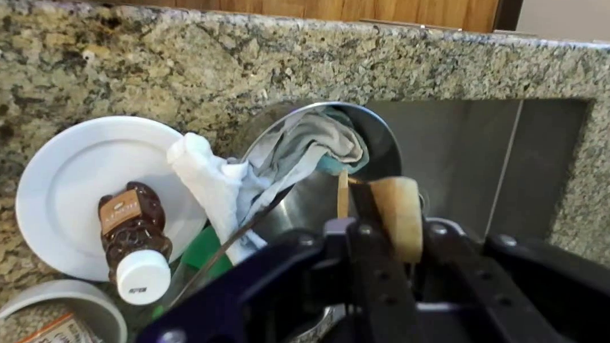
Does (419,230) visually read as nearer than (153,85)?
Yes

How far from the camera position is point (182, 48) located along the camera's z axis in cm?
42.7

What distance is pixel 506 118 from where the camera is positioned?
36.90 inches

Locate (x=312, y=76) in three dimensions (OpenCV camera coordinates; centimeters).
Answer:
(1.0, -11.6, 50.7)

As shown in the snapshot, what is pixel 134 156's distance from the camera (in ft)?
1.443

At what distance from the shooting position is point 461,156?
0.912 m

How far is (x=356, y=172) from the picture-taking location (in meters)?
0.494

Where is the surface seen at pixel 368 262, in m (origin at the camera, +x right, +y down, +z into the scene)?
(0.016, 0.023, 0.104)

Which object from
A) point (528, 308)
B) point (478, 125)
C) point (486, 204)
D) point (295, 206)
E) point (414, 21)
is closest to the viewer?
point (528, 308)

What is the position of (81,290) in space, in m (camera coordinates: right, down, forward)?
(-0.221, 0.118, 0.410)

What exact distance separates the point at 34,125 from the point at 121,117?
0.253 ft

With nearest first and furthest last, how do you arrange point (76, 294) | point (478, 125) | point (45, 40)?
point (45, 40) → point (76, 294) → point (478, 125)

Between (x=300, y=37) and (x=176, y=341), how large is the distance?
0.441 metres

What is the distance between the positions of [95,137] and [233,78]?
6.08 inches

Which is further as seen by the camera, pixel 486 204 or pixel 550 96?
pixel 486 204

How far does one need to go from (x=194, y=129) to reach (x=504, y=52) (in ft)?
1.595

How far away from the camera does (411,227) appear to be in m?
0.131

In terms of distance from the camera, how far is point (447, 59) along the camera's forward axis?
1.953ft

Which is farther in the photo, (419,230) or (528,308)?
(419,230)

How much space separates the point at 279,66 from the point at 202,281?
0.838 ft

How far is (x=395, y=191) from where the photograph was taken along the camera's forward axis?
14.0cm

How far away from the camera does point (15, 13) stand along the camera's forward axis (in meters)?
0.356

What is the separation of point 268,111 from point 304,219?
0.428 ft
